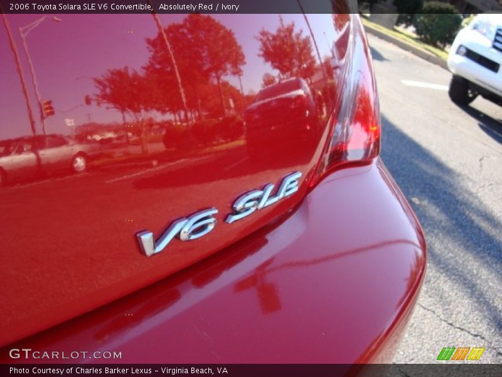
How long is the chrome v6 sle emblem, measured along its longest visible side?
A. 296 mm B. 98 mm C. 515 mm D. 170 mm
D.
